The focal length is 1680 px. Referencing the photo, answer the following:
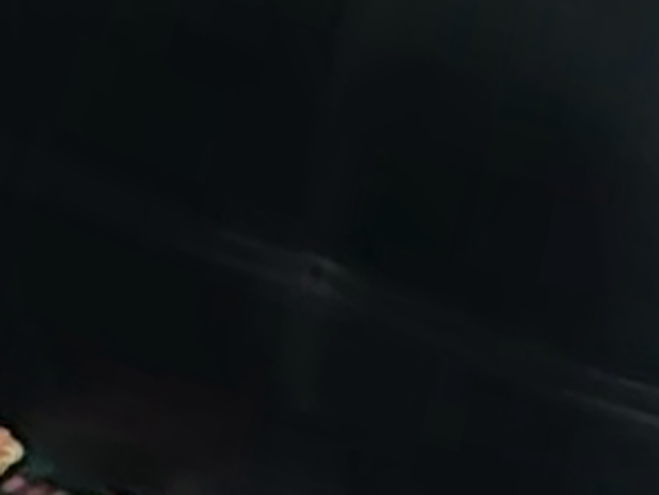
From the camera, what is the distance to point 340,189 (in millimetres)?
1021

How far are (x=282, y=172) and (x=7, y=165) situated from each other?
0.658ft

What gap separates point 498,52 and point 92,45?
0.314m

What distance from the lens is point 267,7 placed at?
3.404ft

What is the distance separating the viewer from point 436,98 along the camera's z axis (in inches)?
37.01

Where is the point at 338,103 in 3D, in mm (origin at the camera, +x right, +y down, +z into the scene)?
(6, -85, 1003)

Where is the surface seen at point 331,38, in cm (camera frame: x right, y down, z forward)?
(0.2, -12.4, 100.8)

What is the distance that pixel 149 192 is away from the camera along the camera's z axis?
3.445 ft

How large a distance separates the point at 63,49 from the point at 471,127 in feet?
1.066

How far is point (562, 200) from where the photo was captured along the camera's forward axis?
0.896 metres

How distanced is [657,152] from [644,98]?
28 mm

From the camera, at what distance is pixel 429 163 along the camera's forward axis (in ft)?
3.154

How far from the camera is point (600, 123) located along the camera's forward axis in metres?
0.863

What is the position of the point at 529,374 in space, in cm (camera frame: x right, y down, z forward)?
(9.6, 6.1, 80.6)

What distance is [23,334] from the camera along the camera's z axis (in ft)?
3.971

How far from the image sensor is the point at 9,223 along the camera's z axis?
3.802 feet
